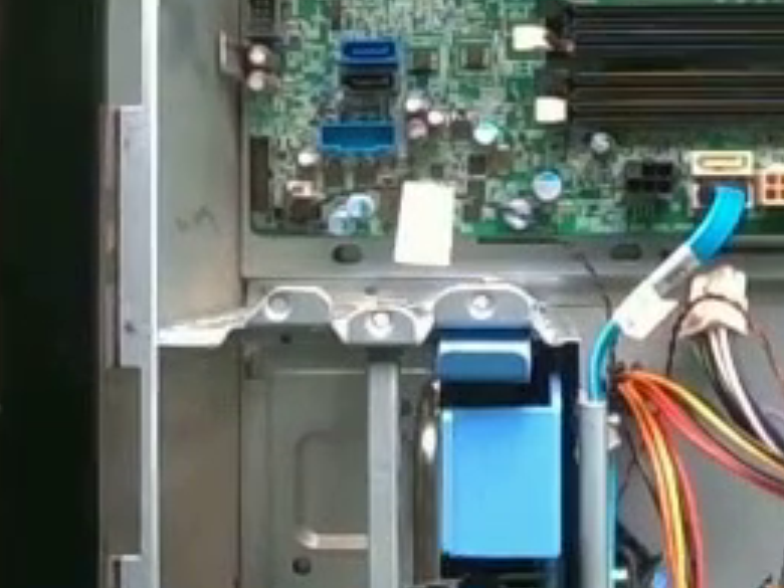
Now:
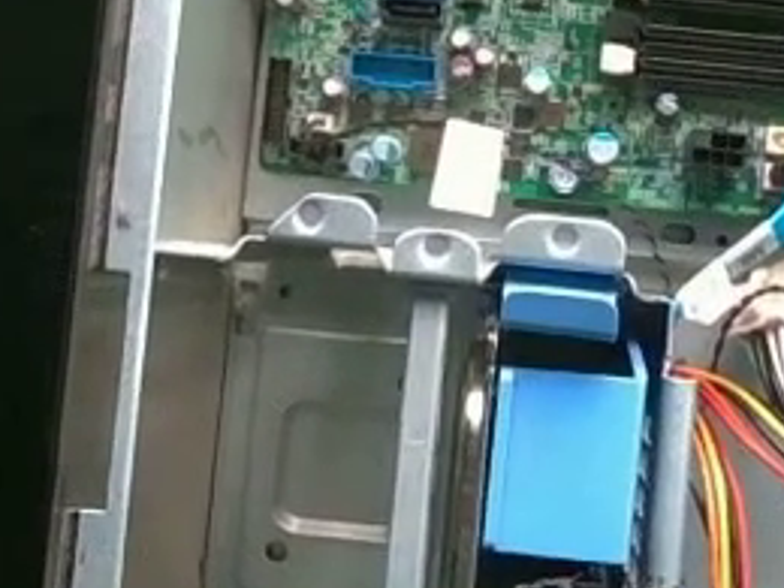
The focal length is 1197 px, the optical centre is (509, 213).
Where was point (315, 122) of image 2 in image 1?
[294, 188]
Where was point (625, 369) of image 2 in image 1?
[546, 400]
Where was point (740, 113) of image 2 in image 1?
[668, 142]
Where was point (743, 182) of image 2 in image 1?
[676, 202]
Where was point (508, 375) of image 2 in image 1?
[448, 415]
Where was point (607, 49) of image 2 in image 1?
[540, 102]
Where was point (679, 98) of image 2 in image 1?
[611, 135]
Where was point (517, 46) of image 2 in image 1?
[465, 103]
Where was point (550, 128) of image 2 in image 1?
[501, 172]
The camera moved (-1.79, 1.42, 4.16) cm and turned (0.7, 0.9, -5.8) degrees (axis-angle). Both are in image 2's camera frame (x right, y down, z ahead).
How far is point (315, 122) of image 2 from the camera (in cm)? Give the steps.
In image 1: (294, 188)
Lens distortion: small
With the camera's turn undone = (294, 188) rotated by (-0.7, -0.9, 5.8) degrees = (278, 180)
Parallax in y = 180 - 122 = 58 px
Pixels from centre = 180 - 213 = -33 px
Depth = (focal length × move down - pixels from centre × move ahead) / parallax = (1197 × 1.42 - (-33) × 4.16) / 58 = (1699.74 - (-137.28)) / 58 = 1837.02 / 58 = 31.7 cm
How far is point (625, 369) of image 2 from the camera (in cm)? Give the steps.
In image 1: (546, 400)
Lens distortion: small
With the camera's turn undone = (546, 400) rotated by (-0.7, -0.9, 5.8) degrees = (507, 417)
Parallax in x = 507 - 625 = -118 px
Pixels from centre = 507 - 509 = -2 px
Depth = (focal length × move right - pixels from centre × move ahead) / parallax = (1197 × (-1.79) - (-2) × 4.16) / (-118) = (-2142.63 - (-8.32)) / (-118) = -2134.31 / (-118) = 18.1 cm
